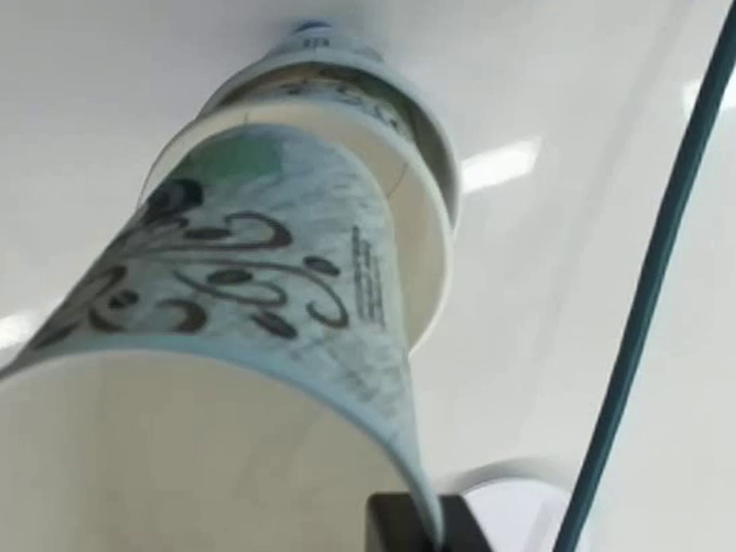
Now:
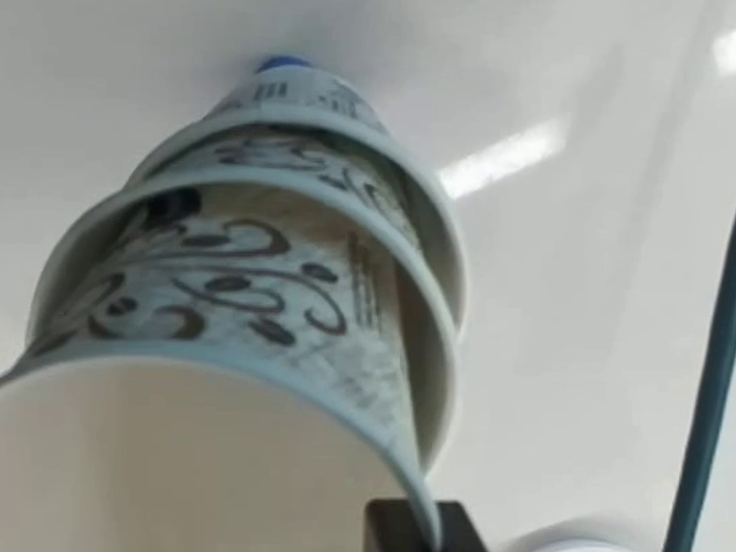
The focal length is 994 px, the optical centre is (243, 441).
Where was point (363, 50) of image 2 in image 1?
[383, 27]
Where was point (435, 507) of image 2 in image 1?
on the gripper
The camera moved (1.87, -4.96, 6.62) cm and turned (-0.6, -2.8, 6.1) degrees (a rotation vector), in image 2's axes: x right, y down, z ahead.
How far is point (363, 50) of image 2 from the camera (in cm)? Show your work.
Same point in image 1: (383, 27)
Lens distortion: small
Corrected for the turn = (383, 27) rotated by (0.6, 2.8, -6.1) degrees = (388, -4)
Shift in y = -4 - 50 = -54 px
Pixels from centre = -4 - 441 = -445 px
Depth = (focal length * move down - pixels from centre * move ahead) / shift = (994 * (-4.96) - (-445) * 6.62) / (-54) = (-4930.24 - (-2945.9)) / (-54) = -1984.34 / (-54) = 36.7 cm
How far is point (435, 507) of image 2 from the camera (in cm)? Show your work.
Same point in image 1: it moves with the camera, so can't triangulate
Depth ~ 16.0 cm
